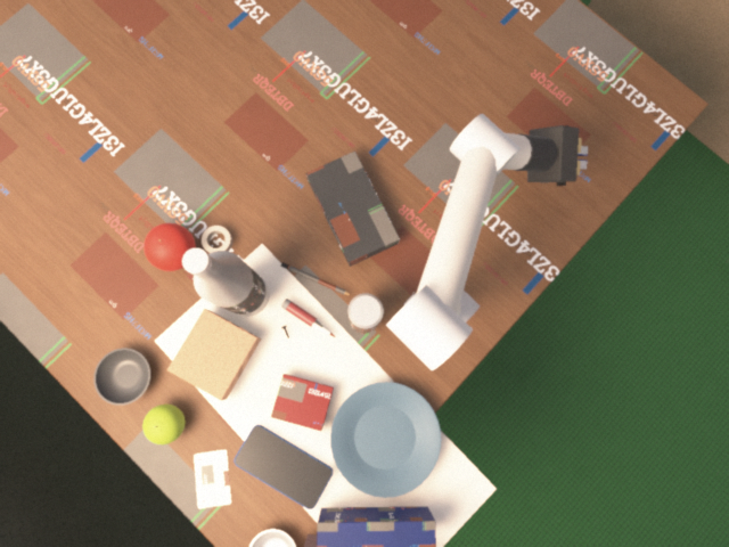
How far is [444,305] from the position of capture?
55.2 centimetres

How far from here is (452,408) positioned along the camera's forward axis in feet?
5.206

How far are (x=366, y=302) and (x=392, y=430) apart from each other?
24.2cm

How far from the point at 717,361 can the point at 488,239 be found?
119.1cm

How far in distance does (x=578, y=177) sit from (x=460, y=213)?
44.7 cm

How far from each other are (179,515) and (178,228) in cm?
86.3

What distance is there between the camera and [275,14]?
3.263 feet

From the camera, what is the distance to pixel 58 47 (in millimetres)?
974

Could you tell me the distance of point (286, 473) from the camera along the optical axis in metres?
0.838

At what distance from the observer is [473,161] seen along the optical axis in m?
0.659

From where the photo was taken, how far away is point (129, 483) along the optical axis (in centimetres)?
126.1

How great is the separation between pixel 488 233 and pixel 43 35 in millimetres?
921

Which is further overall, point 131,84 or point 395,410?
point 131,84

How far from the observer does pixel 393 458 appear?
33.42 inches

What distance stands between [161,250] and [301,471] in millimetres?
428

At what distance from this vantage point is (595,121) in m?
0.967

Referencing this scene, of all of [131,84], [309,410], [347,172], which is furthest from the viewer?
[131,84]

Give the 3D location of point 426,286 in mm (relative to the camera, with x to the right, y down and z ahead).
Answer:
(68, 14, 557)

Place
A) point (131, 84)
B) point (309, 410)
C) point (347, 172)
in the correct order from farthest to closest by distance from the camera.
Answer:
point (131, 84), point (347, 172), point (309, 410)

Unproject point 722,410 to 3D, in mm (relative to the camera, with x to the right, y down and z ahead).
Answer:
(1121, 430, 1600)

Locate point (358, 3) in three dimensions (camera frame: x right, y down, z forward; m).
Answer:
(-0.012, -0.528, 1.002)

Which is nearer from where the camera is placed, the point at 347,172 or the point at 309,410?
the point at 309,410

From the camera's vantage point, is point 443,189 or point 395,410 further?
point 443,189
